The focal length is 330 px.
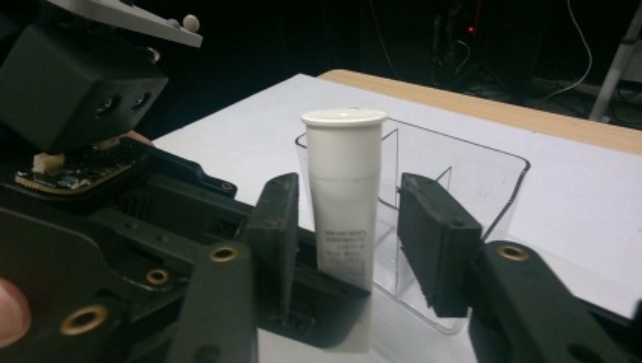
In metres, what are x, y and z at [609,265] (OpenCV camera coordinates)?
(0.203, 0.059, 0.229)

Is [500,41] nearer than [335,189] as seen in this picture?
No

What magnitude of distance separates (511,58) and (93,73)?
170.0cm

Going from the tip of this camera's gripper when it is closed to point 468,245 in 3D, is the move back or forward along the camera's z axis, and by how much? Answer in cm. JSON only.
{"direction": "back", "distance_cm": 4.7}

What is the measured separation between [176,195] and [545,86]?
1.690m

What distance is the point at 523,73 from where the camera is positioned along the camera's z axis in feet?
4.423

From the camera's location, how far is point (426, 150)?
0.715 feet

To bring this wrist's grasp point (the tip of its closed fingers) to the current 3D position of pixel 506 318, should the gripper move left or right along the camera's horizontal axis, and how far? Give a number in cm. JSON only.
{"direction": "right", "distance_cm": 2.1}

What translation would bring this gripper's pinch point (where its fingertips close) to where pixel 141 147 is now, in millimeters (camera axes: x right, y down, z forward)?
(-84, -21, 26)

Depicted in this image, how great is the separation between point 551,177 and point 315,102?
0.325 m

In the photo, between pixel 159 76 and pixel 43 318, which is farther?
pixel 159 76

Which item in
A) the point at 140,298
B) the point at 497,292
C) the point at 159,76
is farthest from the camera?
the point at 159,76

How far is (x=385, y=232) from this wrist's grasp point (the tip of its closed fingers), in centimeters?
8.9

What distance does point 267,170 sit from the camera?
378 mm

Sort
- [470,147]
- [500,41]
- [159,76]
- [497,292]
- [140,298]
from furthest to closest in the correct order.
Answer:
[500,41] → [470,147] → [159,76] → [140,298] → [497,292]

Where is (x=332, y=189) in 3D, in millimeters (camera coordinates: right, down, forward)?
(3, 2, 91)

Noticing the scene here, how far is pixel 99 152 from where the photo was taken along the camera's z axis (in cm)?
12.0

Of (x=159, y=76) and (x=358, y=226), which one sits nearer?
(x=358, y=226)

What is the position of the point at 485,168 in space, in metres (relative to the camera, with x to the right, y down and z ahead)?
(0.097, -0.007, 0.193)

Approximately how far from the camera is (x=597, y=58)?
51.23 inches

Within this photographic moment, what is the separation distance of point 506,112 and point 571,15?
121.0cm

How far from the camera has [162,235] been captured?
0.314 feet

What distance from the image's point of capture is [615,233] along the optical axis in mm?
249

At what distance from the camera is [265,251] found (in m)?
0.064

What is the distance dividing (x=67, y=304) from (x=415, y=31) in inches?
59.90

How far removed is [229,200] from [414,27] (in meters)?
1.453

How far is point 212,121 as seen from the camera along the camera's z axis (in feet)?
1.624
